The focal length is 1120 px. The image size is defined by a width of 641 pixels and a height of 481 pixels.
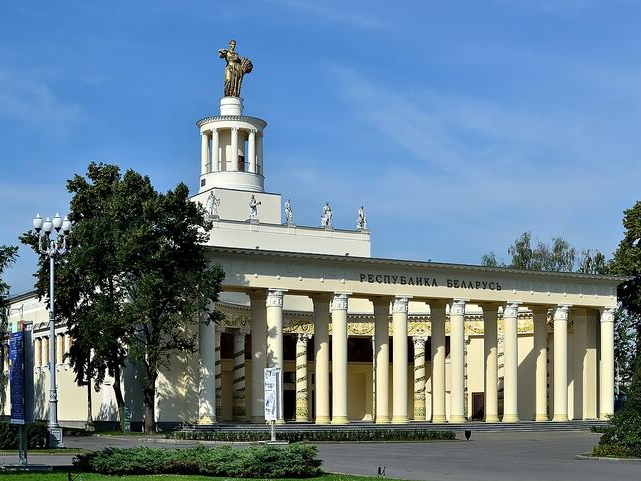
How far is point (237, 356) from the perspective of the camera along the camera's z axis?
74421 mm

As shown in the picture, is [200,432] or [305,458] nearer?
[305,458]

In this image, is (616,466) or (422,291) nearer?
(616,466)

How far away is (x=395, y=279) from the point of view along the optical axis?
67014 mm

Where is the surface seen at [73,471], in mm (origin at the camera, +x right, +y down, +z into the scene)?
(-6548, 6124, 29651)

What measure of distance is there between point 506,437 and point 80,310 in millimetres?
24027

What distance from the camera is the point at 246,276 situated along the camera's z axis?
6224cm

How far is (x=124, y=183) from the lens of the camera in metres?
59.2

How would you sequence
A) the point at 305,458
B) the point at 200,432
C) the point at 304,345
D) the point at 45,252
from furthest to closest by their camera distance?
the point at 304,345 → the point at 200,432 → the point at 45,252 → the point at 305,458

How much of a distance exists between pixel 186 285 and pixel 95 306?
15.4 feet

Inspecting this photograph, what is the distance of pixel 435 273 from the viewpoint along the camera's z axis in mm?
68460

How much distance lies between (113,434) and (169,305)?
8.40m

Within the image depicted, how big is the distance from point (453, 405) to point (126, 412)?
19821mm

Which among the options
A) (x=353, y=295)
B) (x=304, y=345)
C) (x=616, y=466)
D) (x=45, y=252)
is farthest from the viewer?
(x=304, y=345)

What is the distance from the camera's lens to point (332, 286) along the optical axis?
64940 mm

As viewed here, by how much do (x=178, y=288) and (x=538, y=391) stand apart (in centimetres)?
2777

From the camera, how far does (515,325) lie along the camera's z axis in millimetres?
71414

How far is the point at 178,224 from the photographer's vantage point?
5816cm

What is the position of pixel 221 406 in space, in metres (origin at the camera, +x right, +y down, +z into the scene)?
(-6.76, 11.33, 76.35)

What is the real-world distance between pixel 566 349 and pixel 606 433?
3051cm

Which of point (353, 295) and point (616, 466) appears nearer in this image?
point (616, 466)

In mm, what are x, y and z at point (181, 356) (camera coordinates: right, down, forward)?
(-7890, 6584, 63507)

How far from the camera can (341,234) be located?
7919 centimetres
